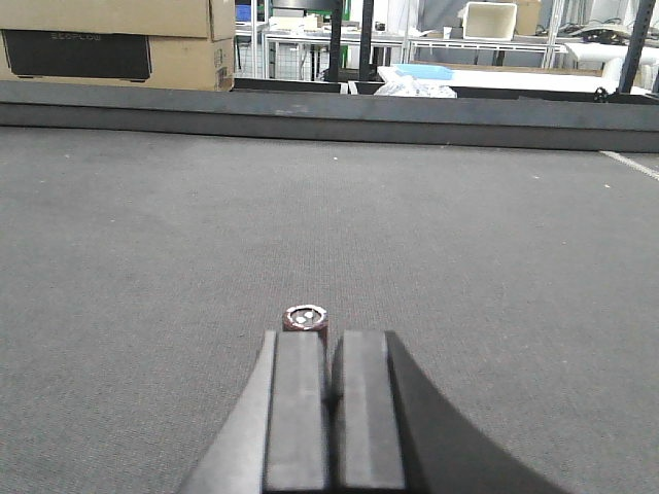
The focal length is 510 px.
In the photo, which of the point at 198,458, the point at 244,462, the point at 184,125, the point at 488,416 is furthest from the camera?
the point at 184,125

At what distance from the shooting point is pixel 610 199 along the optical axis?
2.275 ft

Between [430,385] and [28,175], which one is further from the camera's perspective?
[28,175]

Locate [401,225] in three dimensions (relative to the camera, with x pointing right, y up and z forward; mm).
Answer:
(87, 7, 598)

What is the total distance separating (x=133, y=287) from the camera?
0.448 metres

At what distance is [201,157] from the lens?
811mm

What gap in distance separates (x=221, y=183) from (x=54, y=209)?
208 millimetres

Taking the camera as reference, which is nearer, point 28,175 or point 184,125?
point 28,175

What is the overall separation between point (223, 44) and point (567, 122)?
2.155ft

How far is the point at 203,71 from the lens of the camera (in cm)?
94.1

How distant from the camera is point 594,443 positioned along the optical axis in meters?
0.306

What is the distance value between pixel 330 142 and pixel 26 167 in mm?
485

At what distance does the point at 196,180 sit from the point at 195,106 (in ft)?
0.886

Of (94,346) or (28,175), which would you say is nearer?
(94,346)

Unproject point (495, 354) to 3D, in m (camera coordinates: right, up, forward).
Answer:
(0.126, -0.091, 0.381)

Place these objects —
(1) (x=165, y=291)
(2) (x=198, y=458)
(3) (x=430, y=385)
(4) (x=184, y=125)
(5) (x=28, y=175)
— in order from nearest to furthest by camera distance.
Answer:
(3) (x=430, y=385) < (2) (x=198, y=458) < (1) (x=165, y=291) < (5) (x=28, y=175) < (4) (x=184, y=125)

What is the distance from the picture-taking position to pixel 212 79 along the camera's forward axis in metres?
0.950

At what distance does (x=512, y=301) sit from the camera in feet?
1.469

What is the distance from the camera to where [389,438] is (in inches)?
3.20

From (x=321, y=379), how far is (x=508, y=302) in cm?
38.9

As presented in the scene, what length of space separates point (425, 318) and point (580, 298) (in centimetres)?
14.9

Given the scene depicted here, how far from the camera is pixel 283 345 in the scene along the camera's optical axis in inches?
4.12

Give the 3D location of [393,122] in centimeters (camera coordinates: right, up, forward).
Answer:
(12.4, 20.2, 94.3)
